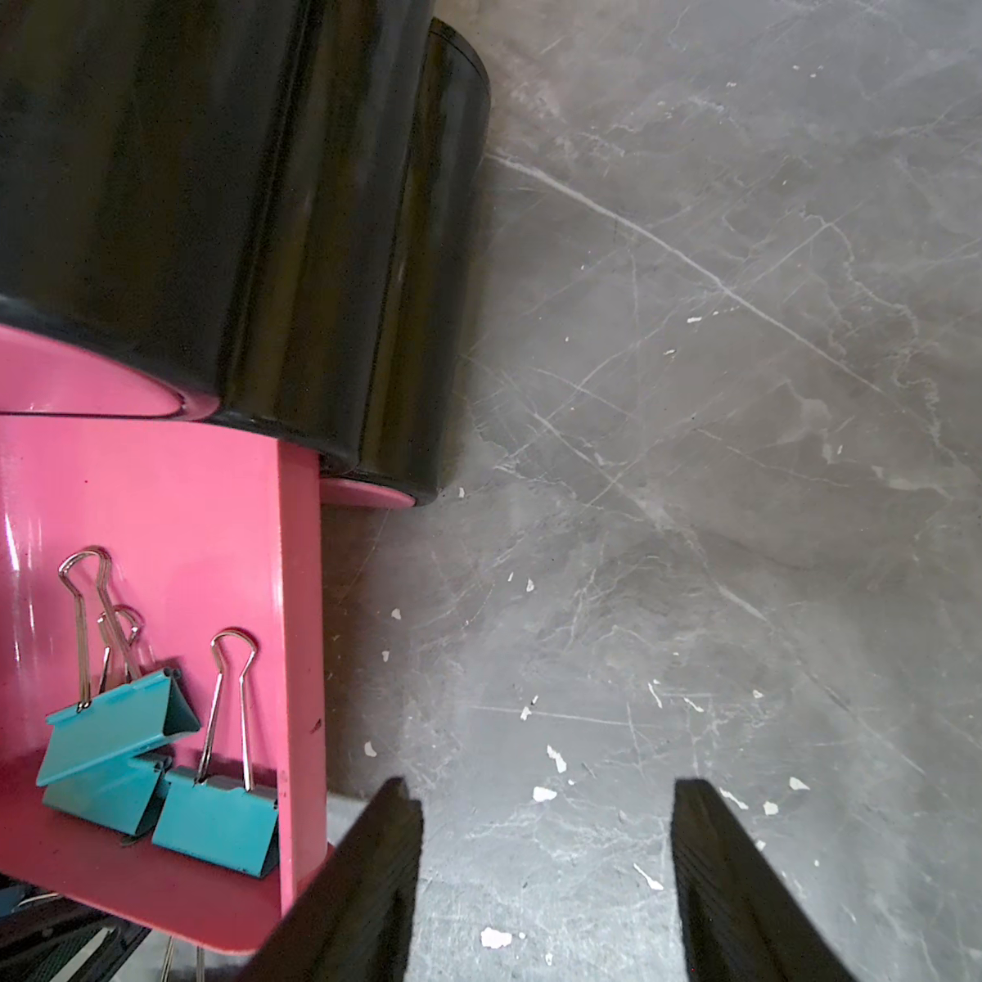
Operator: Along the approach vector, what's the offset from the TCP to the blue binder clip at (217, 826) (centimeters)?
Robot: Approximately 7.0cm.
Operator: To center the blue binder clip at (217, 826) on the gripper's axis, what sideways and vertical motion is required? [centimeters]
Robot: Left by 12.0cm, then down by 10.9cm.
